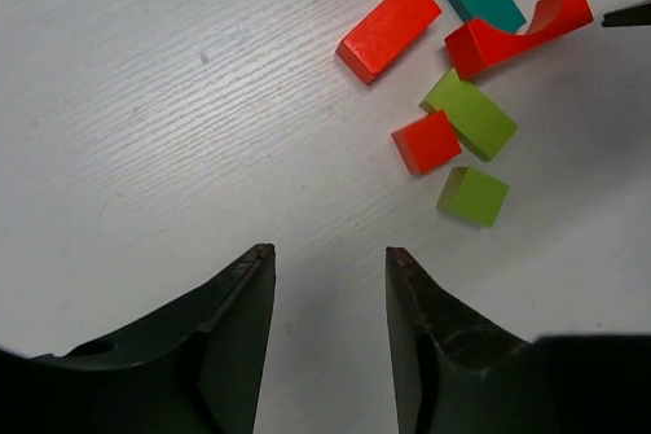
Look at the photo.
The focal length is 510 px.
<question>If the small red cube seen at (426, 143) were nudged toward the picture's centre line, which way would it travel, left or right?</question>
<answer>Left</answer>
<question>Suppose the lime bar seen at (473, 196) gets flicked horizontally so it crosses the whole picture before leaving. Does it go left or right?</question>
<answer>Left</answer>
